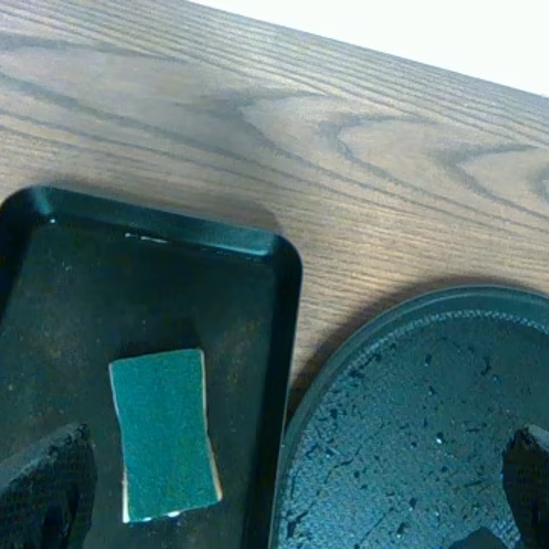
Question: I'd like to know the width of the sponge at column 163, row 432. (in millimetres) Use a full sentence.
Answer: To fit around the sponge at column 163, row 432, the fingers should spread 48 millimetres.

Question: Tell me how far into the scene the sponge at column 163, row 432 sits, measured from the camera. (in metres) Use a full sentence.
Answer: The estimated depth of the sponge at column 163, row 432 from the camera is 0.286 metres.

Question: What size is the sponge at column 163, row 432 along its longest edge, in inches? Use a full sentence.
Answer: The length of the sponge at column 163, row 432 is about 3.6 inches.

